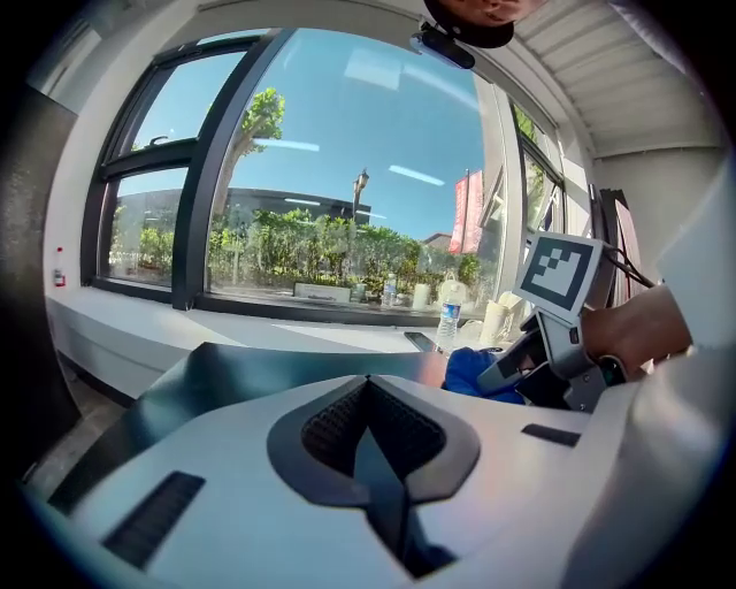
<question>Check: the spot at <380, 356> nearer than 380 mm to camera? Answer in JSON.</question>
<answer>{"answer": true}</answer>
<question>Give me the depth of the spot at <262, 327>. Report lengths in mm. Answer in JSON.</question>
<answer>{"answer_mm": 540}</answer>
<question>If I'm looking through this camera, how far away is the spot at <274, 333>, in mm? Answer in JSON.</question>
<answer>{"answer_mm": 516}</answer>
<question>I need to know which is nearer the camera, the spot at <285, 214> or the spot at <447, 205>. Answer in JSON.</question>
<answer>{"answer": "spot at <285, 214>"}</answer>
